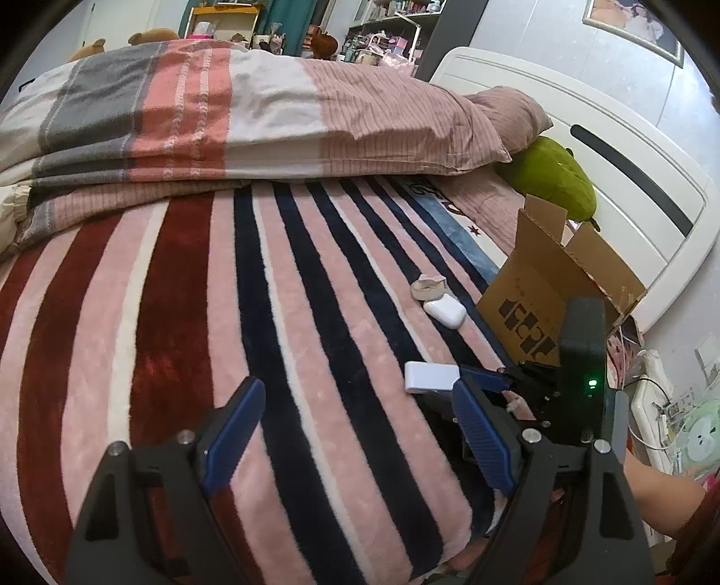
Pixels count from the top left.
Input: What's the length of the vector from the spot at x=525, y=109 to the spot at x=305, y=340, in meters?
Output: 0.759 meters
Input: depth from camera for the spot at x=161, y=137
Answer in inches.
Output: 10.8 inches
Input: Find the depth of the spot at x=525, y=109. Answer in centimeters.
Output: 48.2 centimeters
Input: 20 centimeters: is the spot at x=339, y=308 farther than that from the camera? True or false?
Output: true
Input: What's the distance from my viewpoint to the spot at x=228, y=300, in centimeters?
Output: 25.0 centimeters
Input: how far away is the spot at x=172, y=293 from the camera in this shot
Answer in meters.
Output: 0.231 meters
